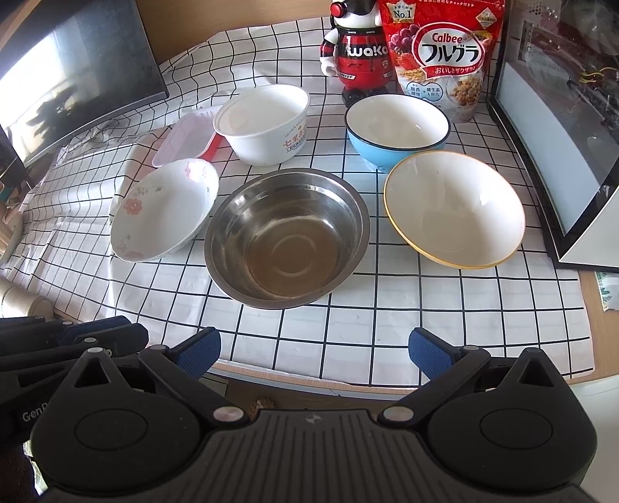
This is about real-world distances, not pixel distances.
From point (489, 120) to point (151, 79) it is 661 mm.
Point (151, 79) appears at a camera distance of 420 mm.
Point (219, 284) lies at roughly 268 mm from the camera.
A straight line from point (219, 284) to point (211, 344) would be 160 mm long.
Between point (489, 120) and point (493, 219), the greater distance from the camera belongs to point (489, 120).
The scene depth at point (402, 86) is 406 mm.
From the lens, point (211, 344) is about 116 mm away.
